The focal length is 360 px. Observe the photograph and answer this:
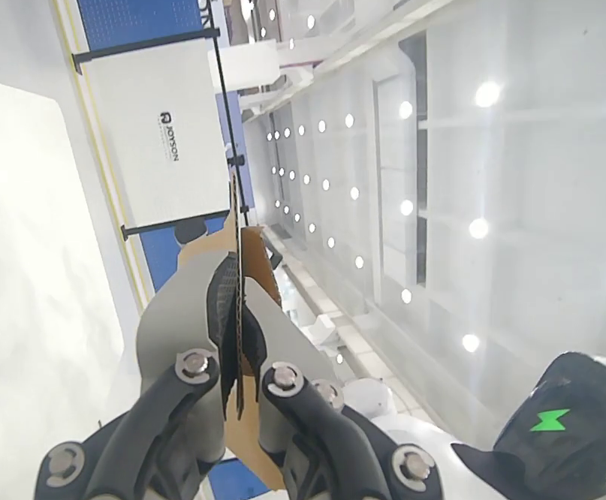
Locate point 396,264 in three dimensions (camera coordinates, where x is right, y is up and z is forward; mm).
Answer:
(1598, -265, 6544)

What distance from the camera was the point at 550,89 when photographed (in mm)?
4078

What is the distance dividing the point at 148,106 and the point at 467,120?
3.964m

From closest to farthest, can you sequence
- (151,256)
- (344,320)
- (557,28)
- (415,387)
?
(151,256)
(557,28)
(415,387)
(344,320)

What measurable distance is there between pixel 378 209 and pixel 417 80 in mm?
2050

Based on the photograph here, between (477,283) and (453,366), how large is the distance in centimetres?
134.4

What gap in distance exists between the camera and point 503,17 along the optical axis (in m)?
4.345

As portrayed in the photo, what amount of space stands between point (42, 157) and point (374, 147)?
6361 millimetres

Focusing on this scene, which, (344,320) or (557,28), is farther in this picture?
(344,320)

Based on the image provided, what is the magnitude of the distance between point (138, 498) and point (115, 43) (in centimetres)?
343.7

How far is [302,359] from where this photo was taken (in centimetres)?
9.9

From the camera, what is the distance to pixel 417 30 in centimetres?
511.4

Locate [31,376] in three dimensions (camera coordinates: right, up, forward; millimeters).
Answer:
(-364, -169, 414)

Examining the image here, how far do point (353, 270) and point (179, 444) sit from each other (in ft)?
25.116

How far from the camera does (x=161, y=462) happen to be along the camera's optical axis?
0.067m

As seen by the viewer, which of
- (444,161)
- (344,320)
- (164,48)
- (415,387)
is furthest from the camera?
(344,320)

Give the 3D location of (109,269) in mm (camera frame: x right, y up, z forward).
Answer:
(-1443, -138, 2493)

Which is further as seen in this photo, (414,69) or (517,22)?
(414,69)

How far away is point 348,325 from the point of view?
735.5 centimetres

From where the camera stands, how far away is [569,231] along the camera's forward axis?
13.569 feet

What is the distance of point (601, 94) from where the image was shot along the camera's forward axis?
12.033ft

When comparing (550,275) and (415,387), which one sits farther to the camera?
(415,387)

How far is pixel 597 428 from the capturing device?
51.7 centimetres
